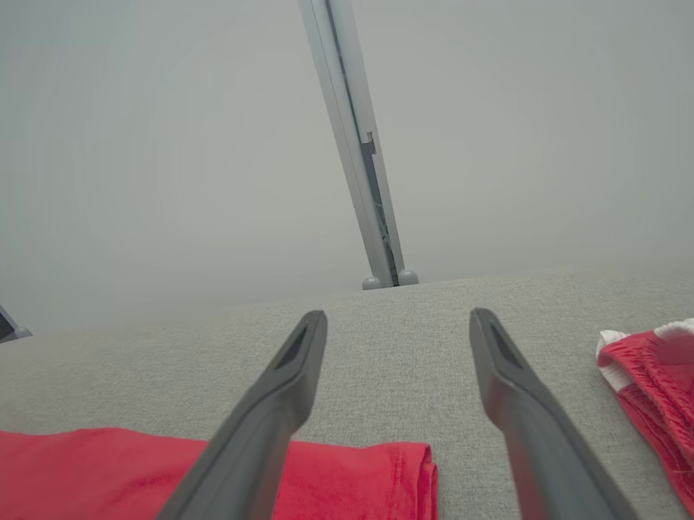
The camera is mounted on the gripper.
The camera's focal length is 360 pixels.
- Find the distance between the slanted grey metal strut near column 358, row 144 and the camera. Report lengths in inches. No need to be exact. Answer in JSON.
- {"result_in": 26}
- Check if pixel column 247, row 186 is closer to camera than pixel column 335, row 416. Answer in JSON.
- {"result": false}
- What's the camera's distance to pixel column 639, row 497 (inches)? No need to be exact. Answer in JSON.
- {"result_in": 6}
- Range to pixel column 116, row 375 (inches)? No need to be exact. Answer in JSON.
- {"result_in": 15}
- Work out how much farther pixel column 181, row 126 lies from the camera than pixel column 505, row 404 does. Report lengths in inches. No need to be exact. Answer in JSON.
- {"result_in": 25}
